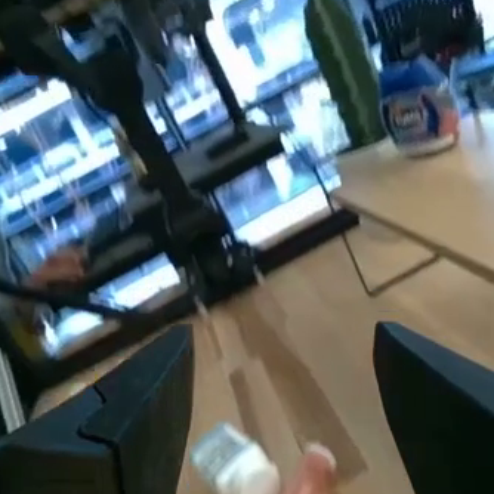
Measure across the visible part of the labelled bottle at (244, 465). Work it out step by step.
Real size ≈ 4.9 cm
Edges: (216, 491), (262, 450)
Size in pixels = √((262 − 216)² + (491 − 450)²) = 62 px
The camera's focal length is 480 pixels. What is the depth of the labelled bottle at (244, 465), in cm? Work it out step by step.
Distance = focal length × real size ÷ size in pixels = 480 × 4.9 ÷ 62 = 37.9 cm
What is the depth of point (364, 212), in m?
0.446
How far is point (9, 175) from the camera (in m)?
3.435
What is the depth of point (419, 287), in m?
0.569
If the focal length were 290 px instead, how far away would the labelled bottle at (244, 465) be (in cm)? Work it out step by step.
Distance = focal length × real size ÷ size in pixels = 290 × 4.9 ÷ 62 = 22.9 cm
